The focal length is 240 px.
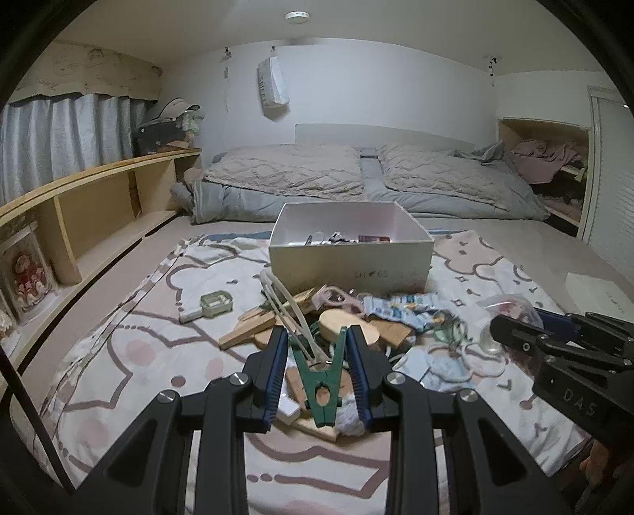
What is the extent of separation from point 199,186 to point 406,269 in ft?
2.75

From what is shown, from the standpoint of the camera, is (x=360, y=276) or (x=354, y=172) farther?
(x=354, y=172)

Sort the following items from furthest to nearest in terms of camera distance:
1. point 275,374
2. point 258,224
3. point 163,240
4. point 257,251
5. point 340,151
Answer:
point 340,151
point 258,224
point 163,240
point 257,251
point 275,374

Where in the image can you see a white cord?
(285,305)

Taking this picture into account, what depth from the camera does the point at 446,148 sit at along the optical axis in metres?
1.22

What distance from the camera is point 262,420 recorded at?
0.07 m

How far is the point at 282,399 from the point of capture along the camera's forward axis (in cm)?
23.4

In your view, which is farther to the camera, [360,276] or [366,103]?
[366,103]

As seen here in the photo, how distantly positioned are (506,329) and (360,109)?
1398 mm

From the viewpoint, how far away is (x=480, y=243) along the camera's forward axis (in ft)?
2.12

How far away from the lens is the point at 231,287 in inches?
19.54

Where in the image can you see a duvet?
(357,186)

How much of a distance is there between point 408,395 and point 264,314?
326mm

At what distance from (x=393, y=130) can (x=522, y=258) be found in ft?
3.29

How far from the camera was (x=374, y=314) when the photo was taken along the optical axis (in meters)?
0.34

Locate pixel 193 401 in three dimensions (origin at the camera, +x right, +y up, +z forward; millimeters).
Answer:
(-42, -46, 69)

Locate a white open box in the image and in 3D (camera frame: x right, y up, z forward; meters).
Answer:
(351, 258), at (0.063, 0.024, 0.423)

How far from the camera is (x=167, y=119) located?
0.90 metres

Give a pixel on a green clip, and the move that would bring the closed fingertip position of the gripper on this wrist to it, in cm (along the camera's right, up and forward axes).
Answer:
(320, 376), offset (0.3, -1.4, -2.5)

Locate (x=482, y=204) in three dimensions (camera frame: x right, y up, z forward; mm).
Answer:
(808, 322, 938)

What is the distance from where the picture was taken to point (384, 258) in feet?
1.39
